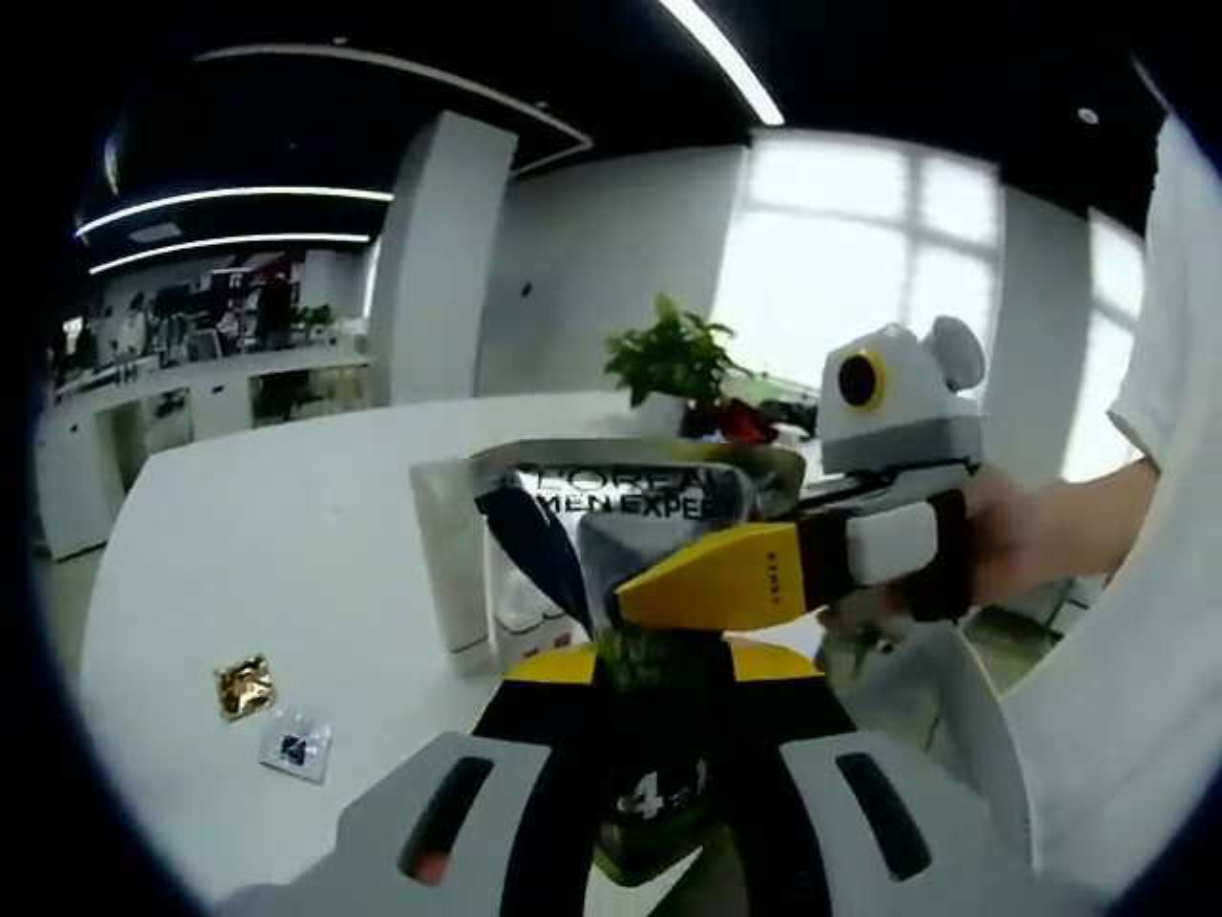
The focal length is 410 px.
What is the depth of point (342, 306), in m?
3.797
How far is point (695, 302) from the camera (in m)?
2.358
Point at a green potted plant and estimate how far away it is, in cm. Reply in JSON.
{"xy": [673, 363], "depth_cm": 97.4}
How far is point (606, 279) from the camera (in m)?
2.631
